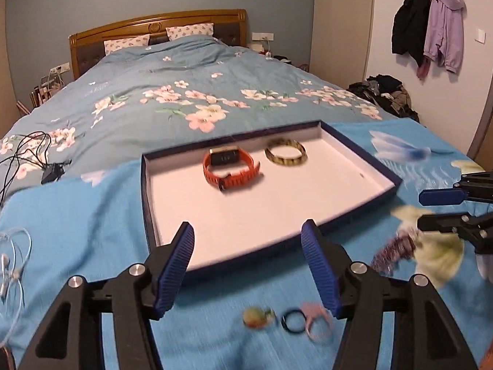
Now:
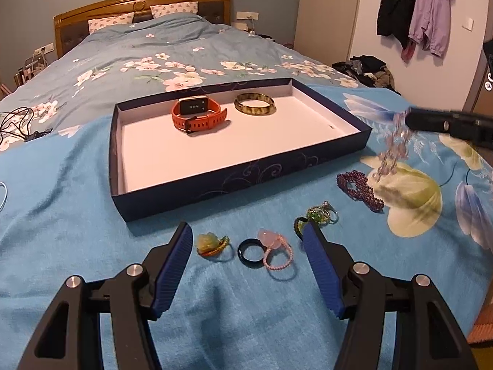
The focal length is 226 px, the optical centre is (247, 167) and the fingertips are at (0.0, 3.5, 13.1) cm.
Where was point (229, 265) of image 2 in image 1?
[273, 333]
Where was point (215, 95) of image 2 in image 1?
[245, 142]
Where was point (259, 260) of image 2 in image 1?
[301, 329]
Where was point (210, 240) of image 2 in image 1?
[256, 314]
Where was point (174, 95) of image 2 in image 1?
[203, 144]
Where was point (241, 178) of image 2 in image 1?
[282, 246]
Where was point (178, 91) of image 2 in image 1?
[207, 138]
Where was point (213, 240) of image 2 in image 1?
[259, 313]
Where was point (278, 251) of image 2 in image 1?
[318, 319]
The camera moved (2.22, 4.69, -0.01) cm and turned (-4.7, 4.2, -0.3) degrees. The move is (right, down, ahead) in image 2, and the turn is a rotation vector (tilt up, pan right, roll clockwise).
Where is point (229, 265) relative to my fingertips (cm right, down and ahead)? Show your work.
In image 1: (273, 333)
Lens distortion: too large to triangulate
Depth by eye ≈ 14.9 cm
Right of the camera ≈ -1.3 cm
Down from the camera ≈ 6.9 cm
From the fingertips = (right, down, depth) - fingertips = (-1.3, 6.9, 14.9) - (0.0, 3.5, 13.1) = (-1.3, 3.4, 1.8) cm
Would closing now pinch that exact spot? no
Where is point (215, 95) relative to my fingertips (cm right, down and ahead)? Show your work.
In image 1: (245, 142)
Lens distortion: too large to triangulate
Depth by eye ≈ 33.1 cm
Right of the camera ≈ -4.9 cm
Down from the camera ≈ -11.1 cm
From the fingertips = (right, down, depth) - fingertips = (-4.9, -11.1, 33.1) - (0.0, 3.5, 13.1) = (-4.9, -14.6, 20.0) cm
Would closing now pinch that exact spot? no
